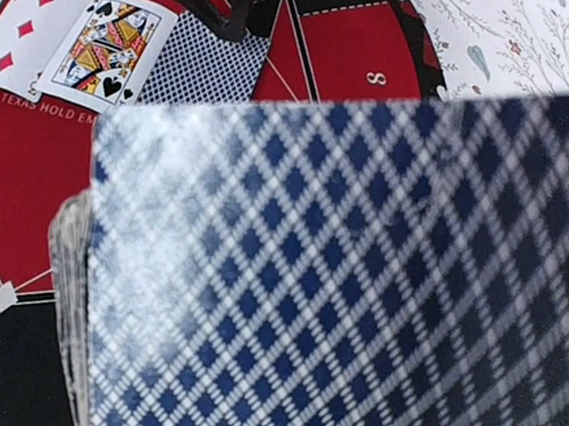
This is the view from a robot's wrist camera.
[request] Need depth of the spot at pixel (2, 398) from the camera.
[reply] The depth is 198 millimeters.
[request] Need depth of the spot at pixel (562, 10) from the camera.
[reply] The depth is 401 millimeters.
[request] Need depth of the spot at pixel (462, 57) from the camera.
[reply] The depth is 335 millimeters.
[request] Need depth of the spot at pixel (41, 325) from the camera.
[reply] The depth is 214 millimeters.
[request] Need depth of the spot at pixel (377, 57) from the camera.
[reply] The depth is 308 millimeters.
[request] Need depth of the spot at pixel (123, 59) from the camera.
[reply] The depth is 254 millimeters.
